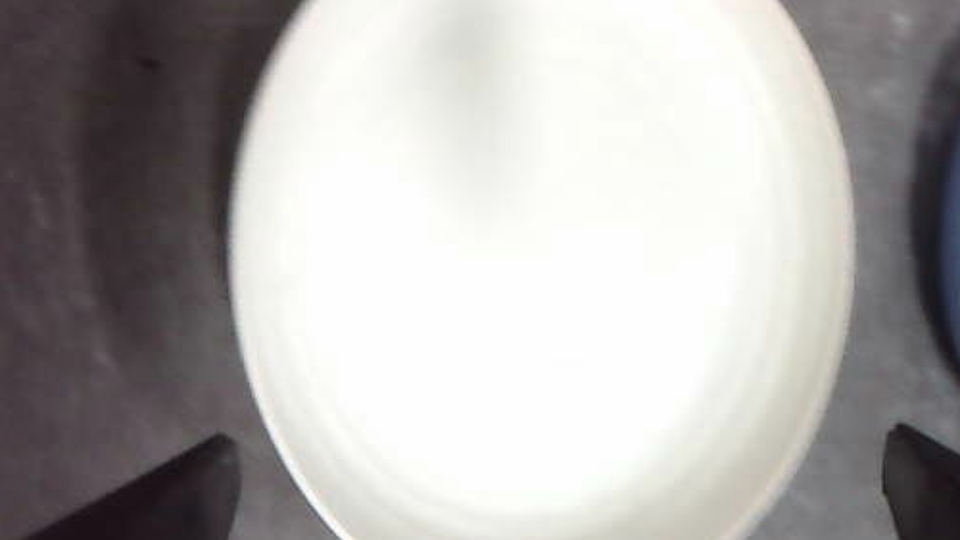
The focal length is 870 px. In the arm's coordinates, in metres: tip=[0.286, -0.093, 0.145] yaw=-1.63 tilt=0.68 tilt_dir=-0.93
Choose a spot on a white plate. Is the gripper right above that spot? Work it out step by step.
White plate: pixel (544, 220)
Spot straight below the gripper: (332, 386)
Error right in the picture: about 0.066 m
Error up in the picture: about 0.045 m
Picture right, in the arm's axes = (cos(yaw), sin(yaw)) = (cos(-1.63), sin(-1.63)) = (-0.059, -0.998)
Picture up, in the arm's axes = (-sin(yaw), cos(yaw)) = (0.998, -0.059)
Move = error right * picture right + error up * picture up = 0.066 * (-0.059, -0.998) + 0.045 * (0.998, -0.059) = (0.041, -0.069) m
New position = tip + move = (0.286, -0.093) + (0.041, -0.069) = (0.327, -0.162) m
Distance to move = sqrt(0.041^2 + (-0.069)^2) = 0.080 m
Lined up (within 0.02 m)? 0.080 >= 0.02, so no
